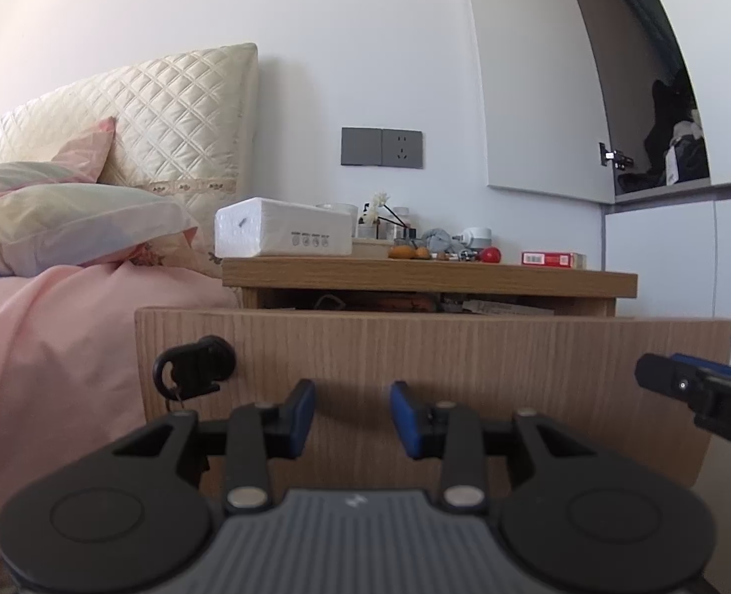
white tissue pack pixel ... (x=282, y=231)
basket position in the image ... basket not visible
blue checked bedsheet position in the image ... not visible
pixel of the drawer ... (x=430, y=365)
point (x=168, y=318) camera depth ... 6.2 inches
